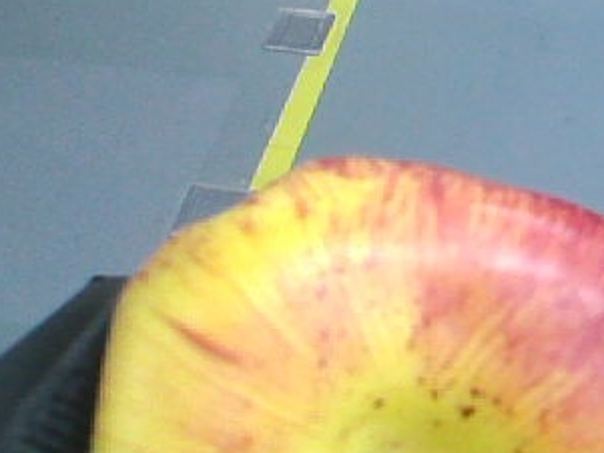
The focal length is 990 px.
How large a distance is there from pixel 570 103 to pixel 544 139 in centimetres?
9.3

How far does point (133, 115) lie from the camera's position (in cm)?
178.5

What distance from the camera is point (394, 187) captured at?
0.327 feet

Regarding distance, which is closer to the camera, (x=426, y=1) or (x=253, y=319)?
(x=253, y=319)

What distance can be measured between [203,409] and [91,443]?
0.01 metres

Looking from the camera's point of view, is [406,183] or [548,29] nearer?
[406,183]

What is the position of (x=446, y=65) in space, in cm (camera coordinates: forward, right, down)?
(172.9, 25.5, -28.6)

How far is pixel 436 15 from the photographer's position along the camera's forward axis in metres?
1.81

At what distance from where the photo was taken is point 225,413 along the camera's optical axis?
0.09 meters

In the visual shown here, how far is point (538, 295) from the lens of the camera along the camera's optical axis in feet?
0.30

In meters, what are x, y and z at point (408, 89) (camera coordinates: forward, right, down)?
(1.708, 0.184, -0.239)

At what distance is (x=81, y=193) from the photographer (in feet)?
5.55

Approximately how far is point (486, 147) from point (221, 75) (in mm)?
518

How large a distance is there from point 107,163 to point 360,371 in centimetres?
167.2

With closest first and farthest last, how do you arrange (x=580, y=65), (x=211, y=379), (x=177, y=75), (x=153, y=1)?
(x=211, y=379) < (x=580, y=65) < (x=177, y=75) < (x=153, y=1)

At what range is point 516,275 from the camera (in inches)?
3.67

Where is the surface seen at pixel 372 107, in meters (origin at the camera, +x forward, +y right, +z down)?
(1.697, 0.119, -0.205)

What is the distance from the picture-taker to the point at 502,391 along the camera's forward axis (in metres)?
0.09

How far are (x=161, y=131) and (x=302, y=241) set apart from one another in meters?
1.68

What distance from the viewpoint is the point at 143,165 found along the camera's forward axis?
1.71m

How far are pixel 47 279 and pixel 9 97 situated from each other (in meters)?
0.44

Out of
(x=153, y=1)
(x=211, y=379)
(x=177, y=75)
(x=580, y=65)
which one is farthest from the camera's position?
(x=153, y=1)

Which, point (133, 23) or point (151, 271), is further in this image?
point (133, 23)
